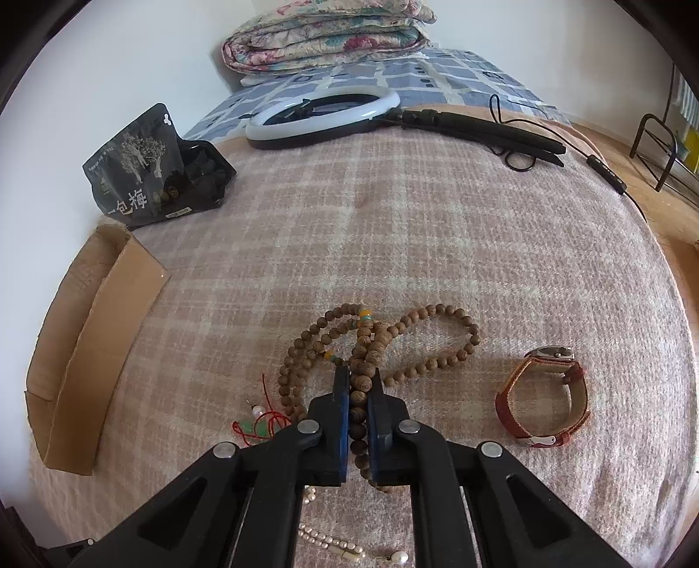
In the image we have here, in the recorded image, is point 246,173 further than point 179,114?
No

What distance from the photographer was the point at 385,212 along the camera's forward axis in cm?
21.4

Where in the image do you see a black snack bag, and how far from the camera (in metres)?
(140,171), 0.221 metres

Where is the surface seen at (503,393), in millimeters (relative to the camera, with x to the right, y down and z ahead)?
(80, 48, 120)

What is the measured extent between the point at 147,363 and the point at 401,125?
1.270 feet

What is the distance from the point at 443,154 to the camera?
24.7cm

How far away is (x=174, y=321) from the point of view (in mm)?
198

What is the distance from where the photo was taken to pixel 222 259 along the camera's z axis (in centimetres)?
22.1

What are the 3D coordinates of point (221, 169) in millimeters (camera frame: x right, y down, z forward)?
(-159, -164, 270)

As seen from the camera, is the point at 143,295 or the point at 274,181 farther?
the point at 274,181

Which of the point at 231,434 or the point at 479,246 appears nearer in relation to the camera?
the point at 231,434

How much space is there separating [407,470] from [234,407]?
0.130 metres

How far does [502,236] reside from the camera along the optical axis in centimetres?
18.4

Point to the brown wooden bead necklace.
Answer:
[454, 349]

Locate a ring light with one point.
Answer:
[323, 114]

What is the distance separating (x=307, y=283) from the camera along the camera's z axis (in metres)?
0.190

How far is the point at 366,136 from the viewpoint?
0.286 metres

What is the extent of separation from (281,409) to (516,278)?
0.586 ft

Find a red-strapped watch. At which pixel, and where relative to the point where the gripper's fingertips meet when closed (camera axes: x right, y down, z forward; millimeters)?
[542,398], offset (113, 20, -5)

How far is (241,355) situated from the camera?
0.563ft

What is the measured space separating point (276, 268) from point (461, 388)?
157 millimetres

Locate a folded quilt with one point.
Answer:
[328, 34]
